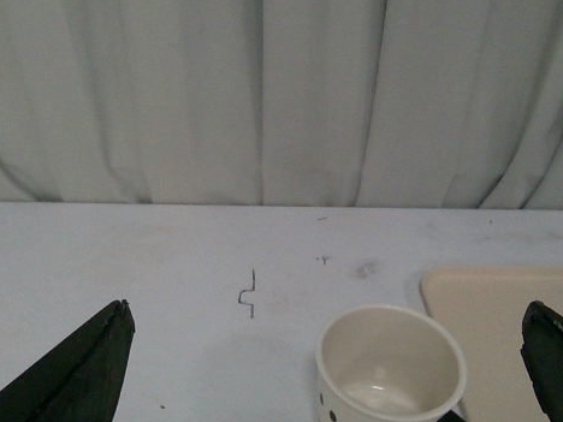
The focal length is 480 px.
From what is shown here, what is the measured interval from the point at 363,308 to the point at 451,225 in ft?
0.970

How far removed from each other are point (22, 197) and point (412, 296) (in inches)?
19.49

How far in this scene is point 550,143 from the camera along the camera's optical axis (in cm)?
56.3

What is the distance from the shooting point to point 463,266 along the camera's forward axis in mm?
509

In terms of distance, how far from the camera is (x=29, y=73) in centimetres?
49.7

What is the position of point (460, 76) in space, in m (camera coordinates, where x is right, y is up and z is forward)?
(0.188, 0.142, 0.504)

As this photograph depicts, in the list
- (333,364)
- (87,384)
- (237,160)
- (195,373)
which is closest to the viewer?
(87,384)

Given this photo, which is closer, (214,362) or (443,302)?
(214,362)

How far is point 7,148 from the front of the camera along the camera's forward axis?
566 millimetres

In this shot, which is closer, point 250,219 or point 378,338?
point 378,338

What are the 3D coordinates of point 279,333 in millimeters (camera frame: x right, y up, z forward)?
(-2, -111, 436)

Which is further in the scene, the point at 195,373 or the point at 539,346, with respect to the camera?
the point at 195,373

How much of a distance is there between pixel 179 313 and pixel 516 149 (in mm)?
428

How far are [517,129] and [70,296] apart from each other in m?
0.522

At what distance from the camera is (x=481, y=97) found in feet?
1.731

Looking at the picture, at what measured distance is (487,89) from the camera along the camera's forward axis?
521 mm

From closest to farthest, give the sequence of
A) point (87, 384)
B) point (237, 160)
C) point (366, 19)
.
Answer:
point (87, 384) → point (366, 19) → point (237, 160)

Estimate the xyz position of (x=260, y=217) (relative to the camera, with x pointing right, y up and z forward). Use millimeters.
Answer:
(-26, -7, 599)

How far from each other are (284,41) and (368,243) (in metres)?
0.241

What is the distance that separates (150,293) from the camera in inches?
18.84

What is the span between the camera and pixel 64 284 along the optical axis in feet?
1.602

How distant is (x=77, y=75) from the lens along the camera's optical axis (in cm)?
49.8

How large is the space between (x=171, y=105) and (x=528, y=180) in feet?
1.446
